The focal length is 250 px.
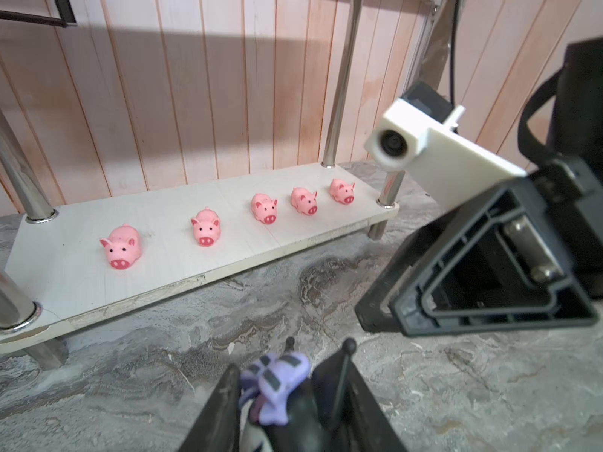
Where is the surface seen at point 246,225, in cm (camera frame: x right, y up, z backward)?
(-7.4, 0.0, -33.5)

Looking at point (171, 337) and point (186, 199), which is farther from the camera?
point (186, 199)

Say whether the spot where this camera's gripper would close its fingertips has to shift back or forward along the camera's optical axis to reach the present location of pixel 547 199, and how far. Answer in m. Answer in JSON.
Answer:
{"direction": "forward", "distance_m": 0.019}

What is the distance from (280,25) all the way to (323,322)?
1.703 ft

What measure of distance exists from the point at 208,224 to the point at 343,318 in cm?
19.5

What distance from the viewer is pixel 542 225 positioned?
0.108 meters

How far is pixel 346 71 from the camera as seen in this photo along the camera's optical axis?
430 millimetres

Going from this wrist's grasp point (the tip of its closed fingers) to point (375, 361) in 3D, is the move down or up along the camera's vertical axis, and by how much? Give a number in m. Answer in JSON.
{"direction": "down", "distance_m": 0.087}

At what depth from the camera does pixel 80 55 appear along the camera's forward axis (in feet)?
1.237

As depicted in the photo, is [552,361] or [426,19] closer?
[552,361]

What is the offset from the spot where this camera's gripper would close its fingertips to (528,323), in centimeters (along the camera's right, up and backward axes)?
(9.7, 1.4, -1.3)

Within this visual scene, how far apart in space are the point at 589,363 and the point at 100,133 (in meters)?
0.762

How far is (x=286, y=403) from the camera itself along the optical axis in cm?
7.2

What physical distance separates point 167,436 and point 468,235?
0.865ft

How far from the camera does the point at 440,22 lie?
0.972 feet

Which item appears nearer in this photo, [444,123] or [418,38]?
[444,123]

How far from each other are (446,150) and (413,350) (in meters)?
0.237

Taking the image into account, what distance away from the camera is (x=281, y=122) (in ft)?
1.955

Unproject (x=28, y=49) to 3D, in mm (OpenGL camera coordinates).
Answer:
(-383, 233, -348)

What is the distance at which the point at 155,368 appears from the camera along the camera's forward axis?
24.7 centimetres

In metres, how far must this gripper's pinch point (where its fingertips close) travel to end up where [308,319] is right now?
0.221

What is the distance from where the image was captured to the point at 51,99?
0.381 m

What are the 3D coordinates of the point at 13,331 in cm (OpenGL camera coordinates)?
(-23.1, -7.9, -19.4)

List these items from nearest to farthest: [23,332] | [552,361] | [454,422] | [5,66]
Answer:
[23,332]
[454,422]
[552,361]
[5,66]

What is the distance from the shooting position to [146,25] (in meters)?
0.400

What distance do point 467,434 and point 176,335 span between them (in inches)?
11.86

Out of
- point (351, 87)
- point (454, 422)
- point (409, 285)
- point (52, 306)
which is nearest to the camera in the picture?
point (409, 285)
